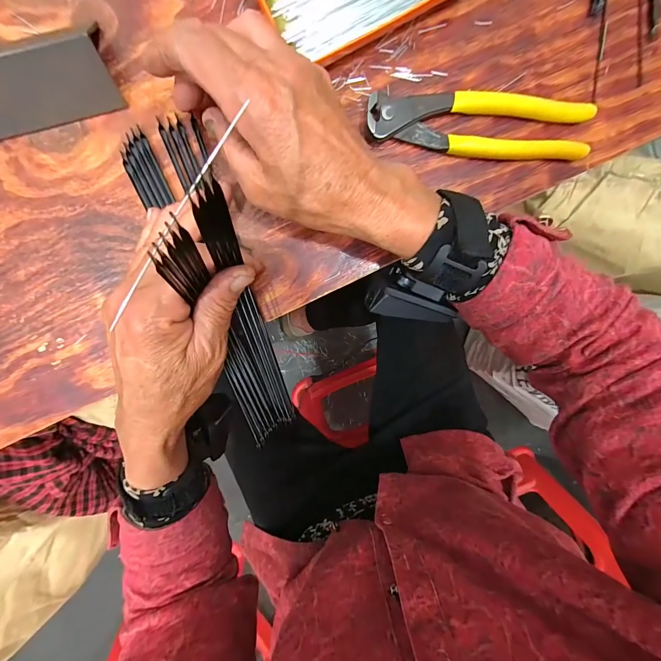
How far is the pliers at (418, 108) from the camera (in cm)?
23.3
